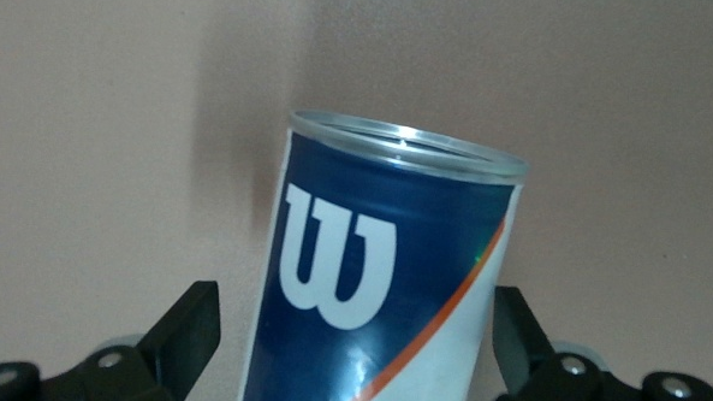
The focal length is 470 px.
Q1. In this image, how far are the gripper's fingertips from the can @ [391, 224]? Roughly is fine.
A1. 0.07 m

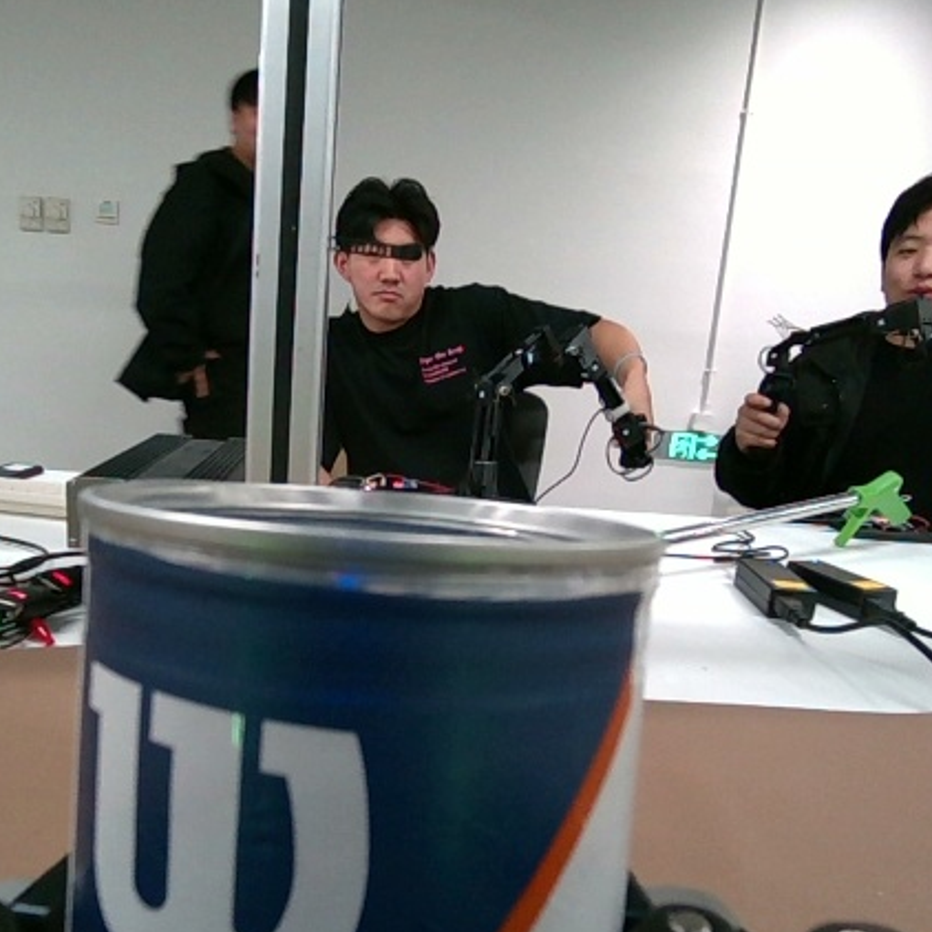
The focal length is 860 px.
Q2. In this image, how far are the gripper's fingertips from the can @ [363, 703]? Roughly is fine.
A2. 0.09 m

